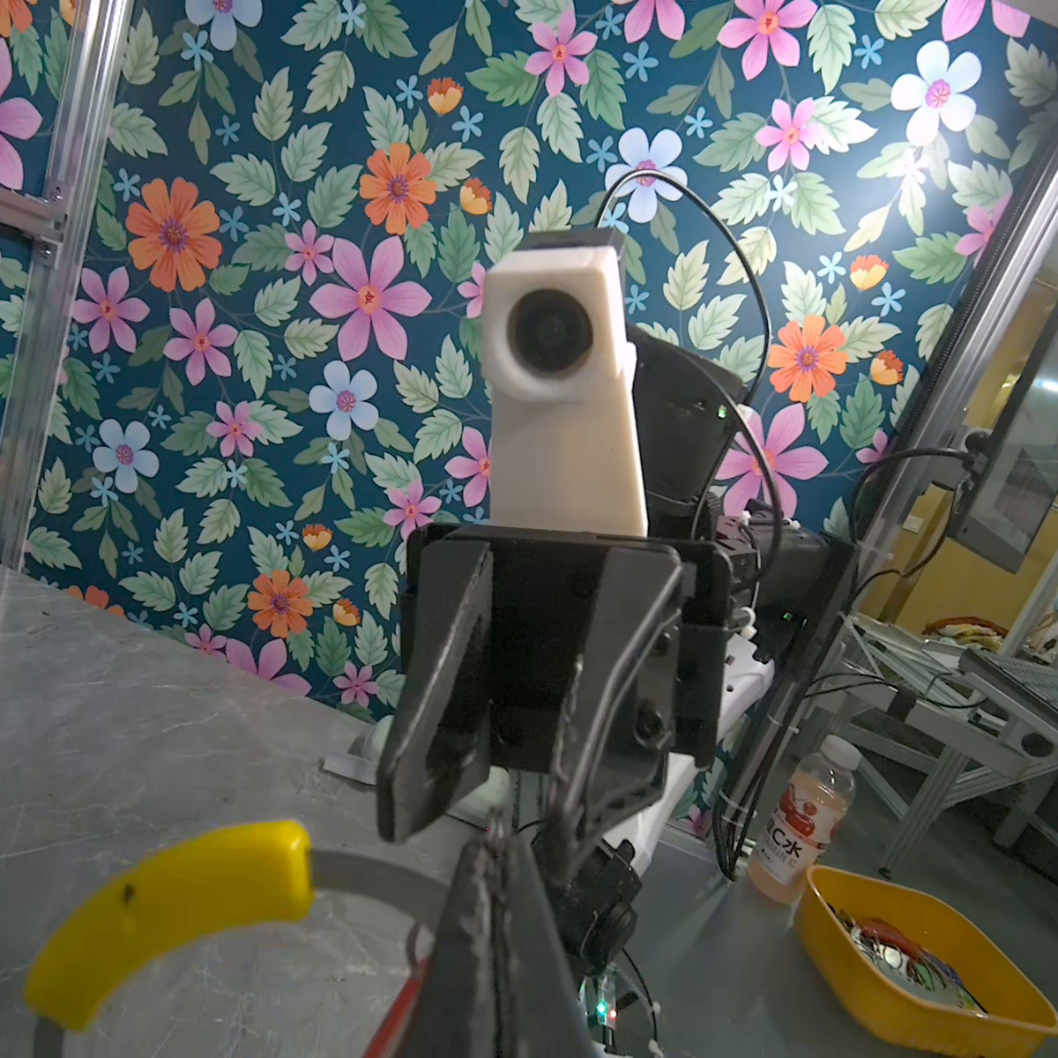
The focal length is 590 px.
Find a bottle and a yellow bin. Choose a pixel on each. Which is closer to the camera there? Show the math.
Bottle: pixel (813, 806), depth ~ 69.5 cm
Yellow bin: pixel (1019, 1023), depth ~ 57.7 cm
Depths: 57.7 < 69.5
Closer: yellow bin
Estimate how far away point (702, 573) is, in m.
0.193
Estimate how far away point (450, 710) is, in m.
0.152
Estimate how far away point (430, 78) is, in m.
0.655
